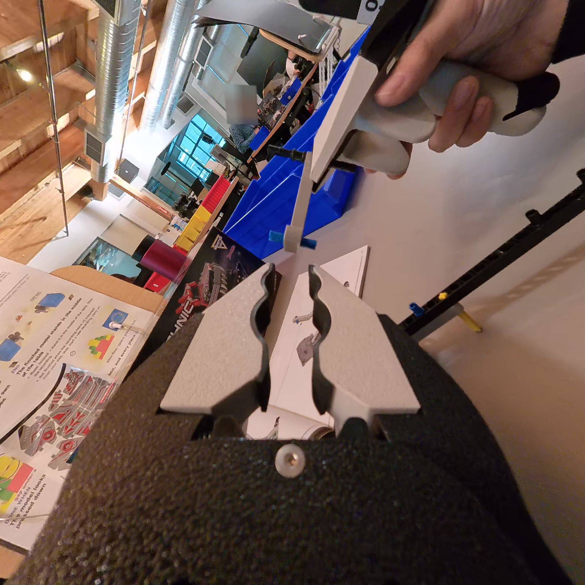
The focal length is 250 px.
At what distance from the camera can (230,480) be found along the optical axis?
0.047 metres

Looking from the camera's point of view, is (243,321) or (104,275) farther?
(104,275)

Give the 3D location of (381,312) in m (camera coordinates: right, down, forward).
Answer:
(0.082, 0.018, 0.226)

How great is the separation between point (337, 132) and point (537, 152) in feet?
0.579

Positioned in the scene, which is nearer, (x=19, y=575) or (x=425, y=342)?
(x=19, y=575)

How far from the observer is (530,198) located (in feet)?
0.584

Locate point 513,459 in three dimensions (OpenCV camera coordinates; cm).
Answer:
(10.7, 8.1, 11.9)

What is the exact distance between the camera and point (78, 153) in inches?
187.56

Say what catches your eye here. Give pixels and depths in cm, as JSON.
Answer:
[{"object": "table", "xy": [524, 390], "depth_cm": 12.8}, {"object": "blue pin", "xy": [277, 236], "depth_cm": 14.2}, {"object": "black axle pin", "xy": [284, 154], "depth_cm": 15.5}, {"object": "grey bent liftarm", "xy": [300, 202], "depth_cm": 14.9}, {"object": "black long beam assembly", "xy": [493, 272], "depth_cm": 13.6}]

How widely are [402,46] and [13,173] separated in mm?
6446

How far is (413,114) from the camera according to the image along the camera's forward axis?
0.466ft

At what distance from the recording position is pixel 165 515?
43 mm

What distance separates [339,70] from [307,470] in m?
0.823

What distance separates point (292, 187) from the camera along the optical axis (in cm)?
35.1

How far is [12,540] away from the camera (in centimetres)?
26.6

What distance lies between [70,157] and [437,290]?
22.119ft

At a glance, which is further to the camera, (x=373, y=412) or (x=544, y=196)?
(x=544, y=196)

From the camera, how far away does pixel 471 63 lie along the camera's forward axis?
15.8 cm
